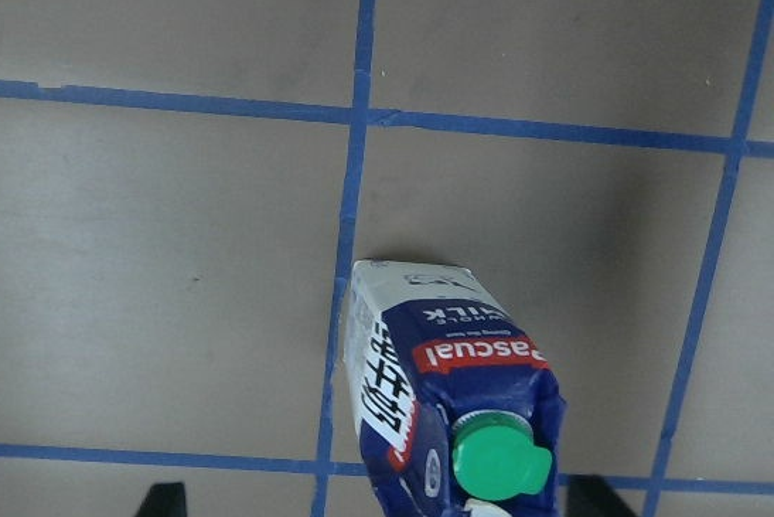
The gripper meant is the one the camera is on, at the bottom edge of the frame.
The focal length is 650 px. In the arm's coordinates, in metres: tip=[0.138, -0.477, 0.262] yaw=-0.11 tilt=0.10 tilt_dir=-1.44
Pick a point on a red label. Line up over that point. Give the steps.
Red label: at (445, 356)
Spot straight below the gripper: (334, 271)
Error right in the image ≈ 0.037 m
Error up in the image ≈ 0.000 m
Image right, in the arm's axes = (cos(yaw), sin(yaw)) = (cos(-0.11), sin(-0.11)) = (0.994, -0.110)
Image up, in the arm's axes = (-sin(yaw), cos(yaw)) = (0.110, 0.994)
Move = error right × image right + error up × image up = 0.037 × (0.994, -0.110) + 0.000 × (0.110, 0.994) = (0.037, -0.004) m
Target = tip + move = (0.138, -0.477) + (0.037, -0.004) = (0.175, -0.481) m
Length of the move = √(0.037² + (-0.004)²) = 0.037 m
Lined up before the move (within 0.02 m)? 0.037 ≥ 0.02, so no
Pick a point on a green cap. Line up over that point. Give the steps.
Green cap: at (498, 463)
Spot straight below the gripper: (334, 271)
Error right in the image ≈ 0.053 m
Error up in the image ≈ -0.032 m
Image right, in the arm's axes = (cos(yaw), sin(yaw)) = (cos(-0.11), sin(-0.11)) = (0.994, -0.110)
Image up, in the arm's axes = (-sin(yaw), cos(yaw)) = (0.110, 0.994)
Move = error right × image right + error up × image up = 0.053 × (0.994, -0.110) + (-0.032) × (0.110, 0.994) = (0.049, -0.038) m
Target = tip + move = (0.138, -0.477) + (0.049, -0.038) = (0.187, -0.515) m
Length of the move = √(0.049² + (-0.038)²) = 0.062 m
Lined up before the move (within 0.02 m)? 0.062 ≥ 0.02, so no
